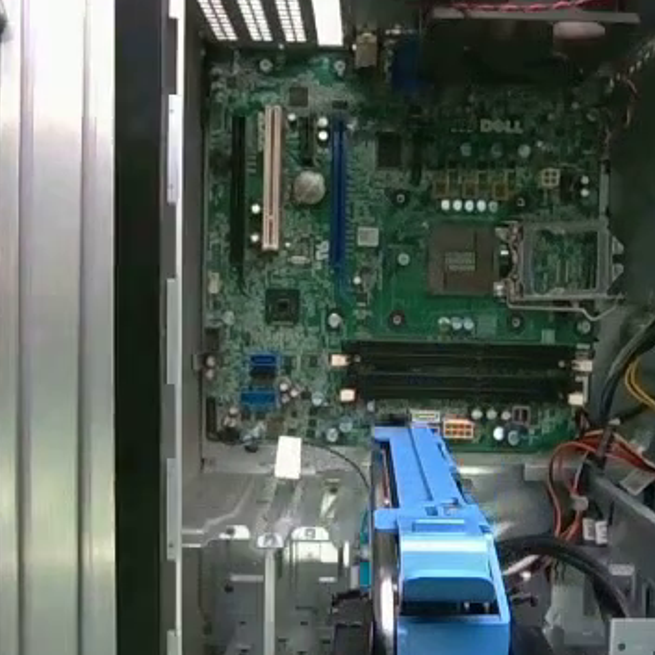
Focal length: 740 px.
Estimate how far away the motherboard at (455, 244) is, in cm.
45.4
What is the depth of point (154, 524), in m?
0.311
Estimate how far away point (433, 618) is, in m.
0.137
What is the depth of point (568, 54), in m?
0.361
